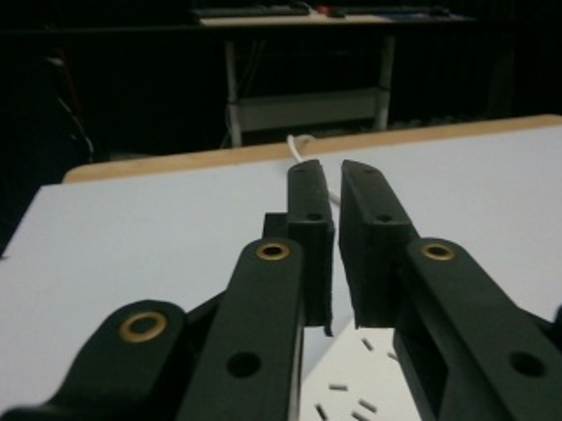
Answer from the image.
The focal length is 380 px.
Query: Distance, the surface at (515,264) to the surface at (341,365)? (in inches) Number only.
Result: 7
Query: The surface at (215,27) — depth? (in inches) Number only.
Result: 45
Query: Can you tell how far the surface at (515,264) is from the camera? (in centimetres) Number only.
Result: 28
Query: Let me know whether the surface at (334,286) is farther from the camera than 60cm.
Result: No.
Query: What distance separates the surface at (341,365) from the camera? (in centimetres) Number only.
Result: 17
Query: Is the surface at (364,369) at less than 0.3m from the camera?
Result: Yes.
